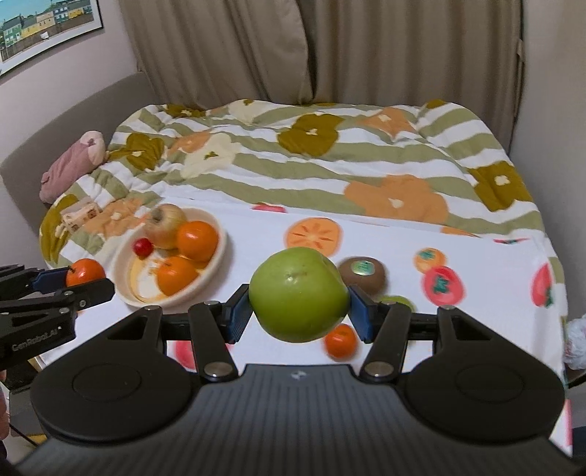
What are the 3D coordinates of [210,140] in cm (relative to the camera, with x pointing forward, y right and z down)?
(107.9, -36.5, -36.4)

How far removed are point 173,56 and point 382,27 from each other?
1190mm

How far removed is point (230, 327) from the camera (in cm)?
9.9

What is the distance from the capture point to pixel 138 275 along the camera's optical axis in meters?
0.379

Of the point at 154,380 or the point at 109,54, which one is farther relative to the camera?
the point at 109,54

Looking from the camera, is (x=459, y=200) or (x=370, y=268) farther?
(x=459, y=200)

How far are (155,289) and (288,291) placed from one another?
32.3 centimetres

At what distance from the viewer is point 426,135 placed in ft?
3.139

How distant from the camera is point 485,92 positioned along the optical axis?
0.983m

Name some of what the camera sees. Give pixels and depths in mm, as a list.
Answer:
- green apple (299, 298): 113 mm
- cream bowl (216, 256): 352 mm
- kiwi (361, 275): 301 mm
- small tangerine (341, 341): 256 mm

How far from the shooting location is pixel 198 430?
3.7cm

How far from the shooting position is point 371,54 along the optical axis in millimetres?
1069

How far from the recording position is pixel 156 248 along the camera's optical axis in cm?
41.8

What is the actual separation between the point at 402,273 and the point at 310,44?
1155 millimetres

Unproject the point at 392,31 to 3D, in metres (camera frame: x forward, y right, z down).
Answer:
(0.951, 0.435, -0.888)

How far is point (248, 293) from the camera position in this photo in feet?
0.418

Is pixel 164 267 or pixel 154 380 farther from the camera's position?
pixel 164 267

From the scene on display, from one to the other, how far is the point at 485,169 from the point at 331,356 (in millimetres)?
818
